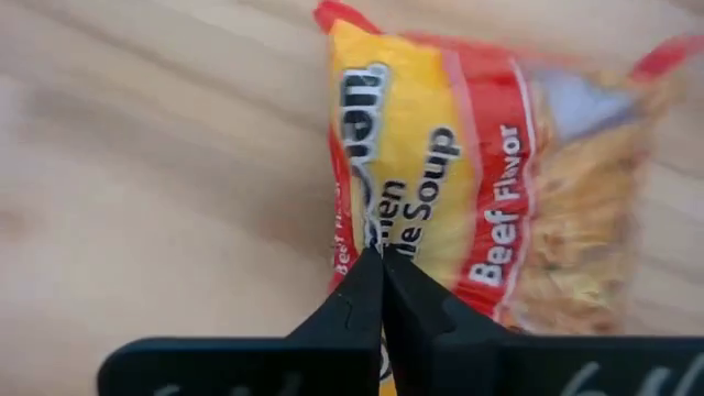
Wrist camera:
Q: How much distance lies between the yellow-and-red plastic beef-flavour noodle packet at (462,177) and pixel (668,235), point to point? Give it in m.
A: I get 0.105 meters.
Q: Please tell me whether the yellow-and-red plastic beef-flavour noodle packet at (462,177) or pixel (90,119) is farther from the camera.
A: Pixel (90,119), by depth.
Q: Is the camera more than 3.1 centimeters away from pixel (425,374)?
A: yes
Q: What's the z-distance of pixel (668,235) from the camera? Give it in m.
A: Approximately 0.140 meters.
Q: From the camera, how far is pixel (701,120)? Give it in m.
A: Depth: 0.136 meters.
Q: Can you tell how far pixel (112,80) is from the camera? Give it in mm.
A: 147 millimeters, roughly.
